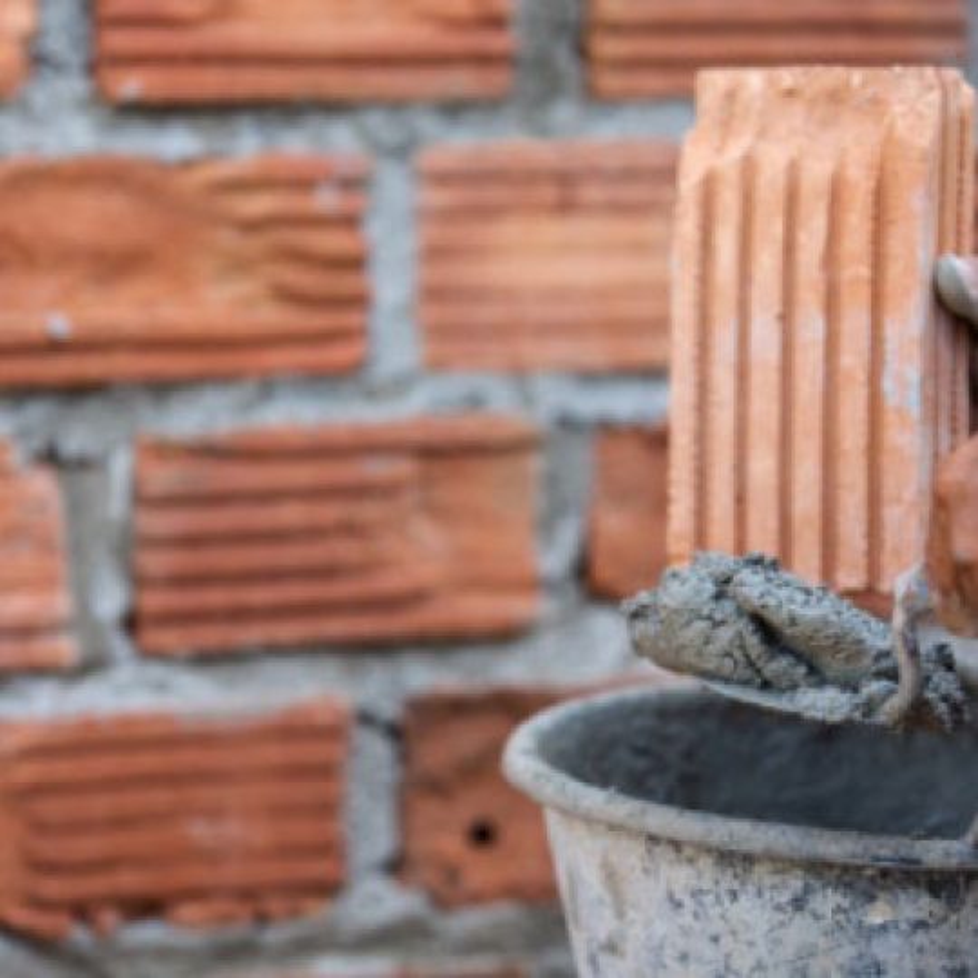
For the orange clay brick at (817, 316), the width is 8 centimetres.
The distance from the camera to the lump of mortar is 109 centimetres.
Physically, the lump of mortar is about 10 centimetres in length.
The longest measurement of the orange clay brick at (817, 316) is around 15 centimetres.
